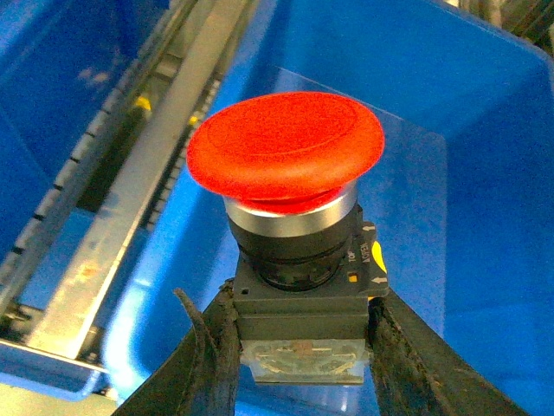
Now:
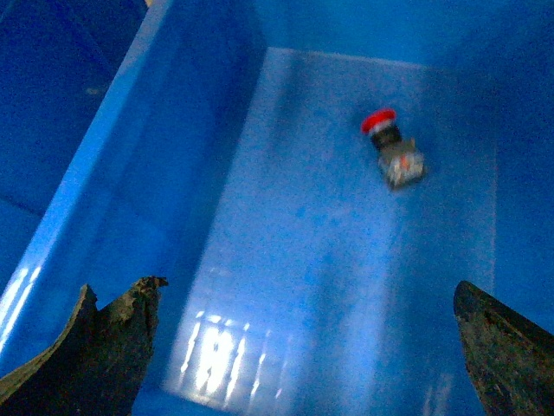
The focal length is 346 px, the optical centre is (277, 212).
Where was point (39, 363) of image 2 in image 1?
on the gripper
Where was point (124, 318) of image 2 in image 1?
on the gripper
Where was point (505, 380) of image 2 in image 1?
on the gripper
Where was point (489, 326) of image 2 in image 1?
on the gripper
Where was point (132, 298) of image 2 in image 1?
on the gripper
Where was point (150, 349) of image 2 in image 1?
on the gripper
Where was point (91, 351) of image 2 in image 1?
on the gripper
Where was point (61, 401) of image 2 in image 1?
on the gripper
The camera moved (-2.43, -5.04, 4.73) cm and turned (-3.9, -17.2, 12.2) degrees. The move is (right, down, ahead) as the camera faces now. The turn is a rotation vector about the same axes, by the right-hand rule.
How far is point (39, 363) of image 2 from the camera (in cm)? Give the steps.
Match in image 1: it moves with the camera, so can't triangulate
Depth ≈ 6.8 cm
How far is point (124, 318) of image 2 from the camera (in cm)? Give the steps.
Match in image 1: it moves with the camera, so can't triangulate
Depth ≈ 8.0 cm
